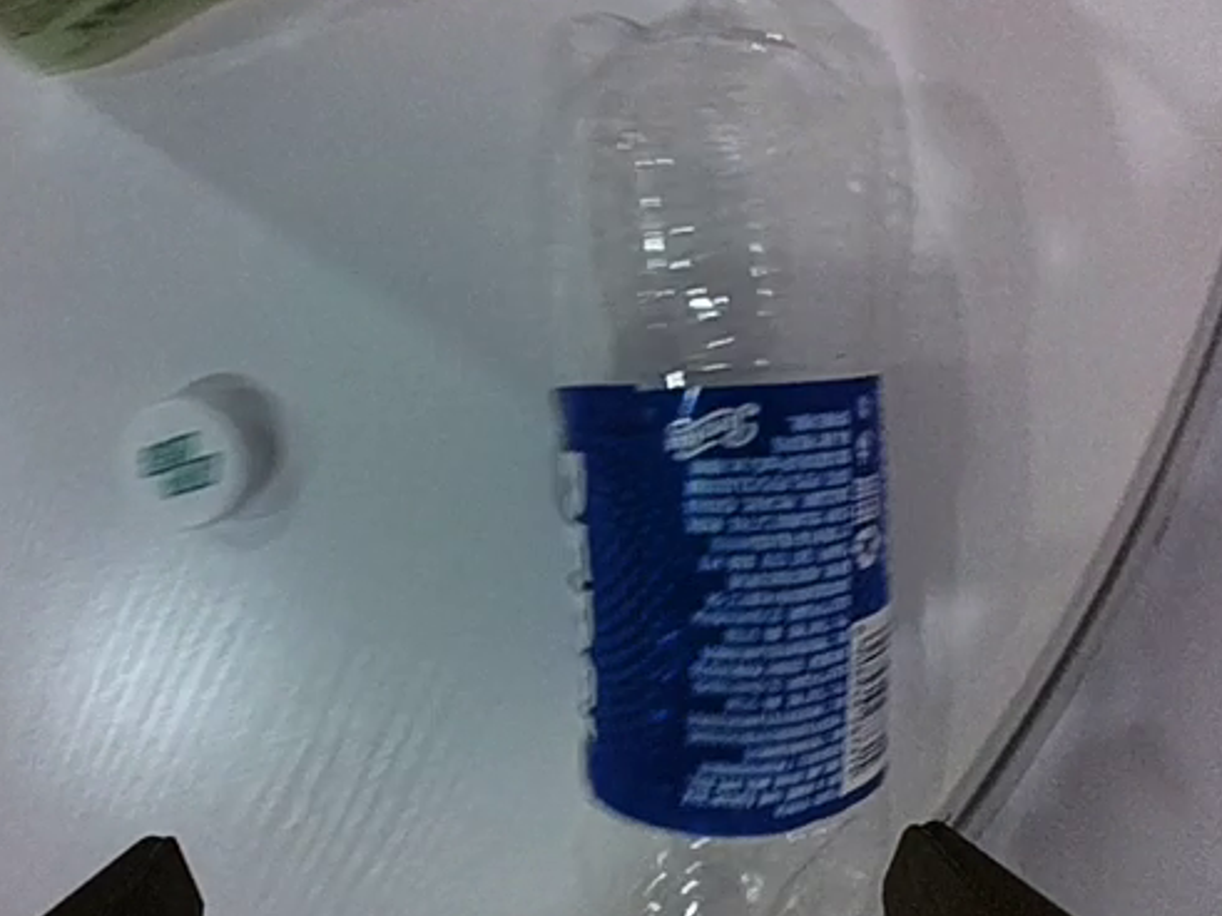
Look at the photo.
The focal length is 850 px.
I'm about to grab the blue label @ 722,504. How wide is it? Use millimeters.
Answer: 51mm
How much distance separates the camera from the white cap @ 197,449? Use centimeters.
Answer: 18.4cm
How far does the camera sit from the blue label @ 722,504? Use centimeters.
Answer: 12.4cm
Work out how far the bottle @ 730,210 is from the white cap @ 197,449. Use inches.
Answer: 5.2in
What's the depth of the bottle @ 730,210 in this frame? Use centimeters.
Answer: 17.9cm
